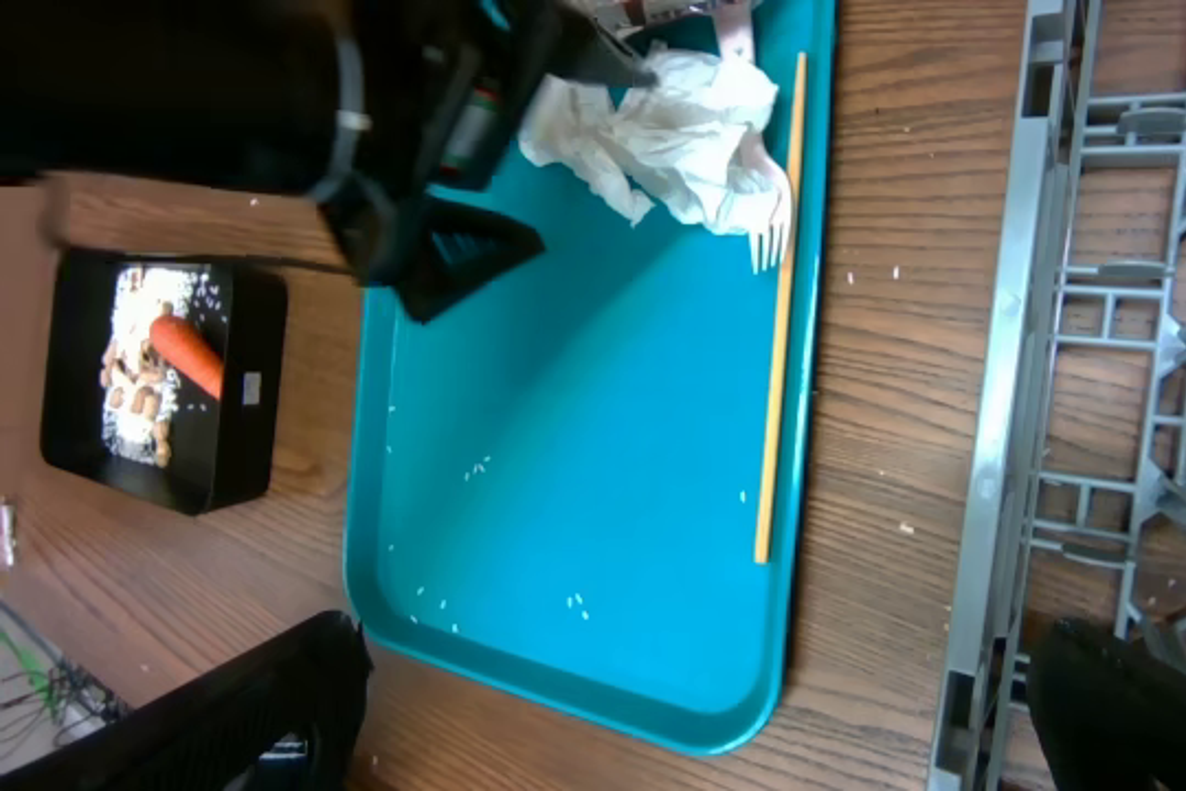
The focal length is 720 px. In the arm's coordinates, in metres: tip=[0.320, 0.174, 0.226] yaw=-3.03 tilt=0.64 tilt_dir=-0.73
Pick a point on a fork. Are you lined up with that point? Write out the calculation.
Fork: at (774, 234)
Where the gripper would land if it went straight down: (942, 493)
Error right in the picture ≈ -0.073 m
Error up in the picture ≈ 0.118 m
Picture right, in the arm's axes = (cos(yaw), sin(yaw)) = (cos(-3.03), sin(-3.03)) = (-0.994, -0.111)
Picture up, in the arm's axes = (-sin(yaw), cos(yaw)) = (0.111, -0.994)
Move = error right · picture right + error up · picture up = -0.073 · (-0.994, -0.111) + 0.118 · (0.111, -0.994) = (0.086, -0.109) m
New position = tip + move = (0.320, 0.174) + (0.086, -0.109) = (0.406, 0.065) m
Length of the move = √(0.086² + (-0.109)²) = 0.139 m
Lined up (within 0.02 m)? 0.139 ≥ 0.02, so no
